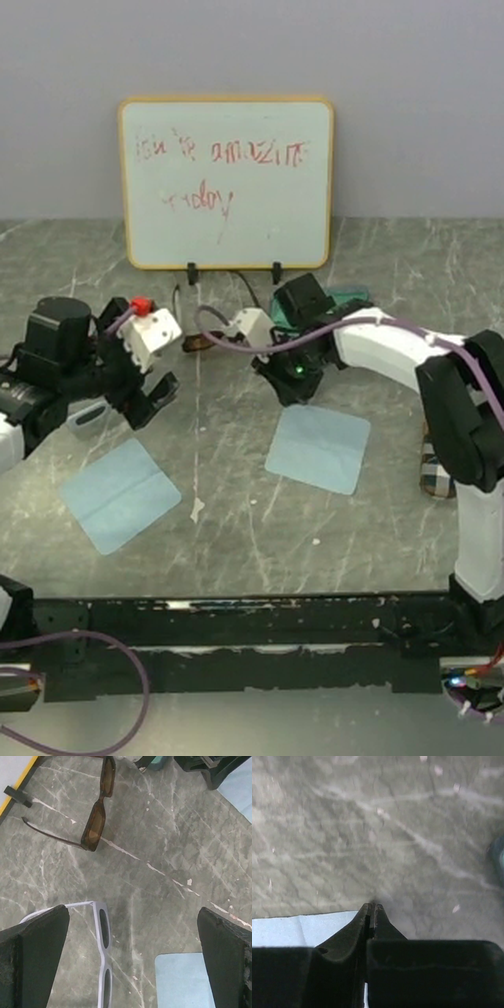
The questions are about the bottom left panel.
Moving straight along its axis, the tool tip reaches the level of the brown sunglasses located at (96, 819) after 18.4 cm.
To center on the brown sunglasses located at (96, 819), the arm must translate left.
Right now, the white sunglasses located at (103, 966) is 15.3 cm from the gripper tips.
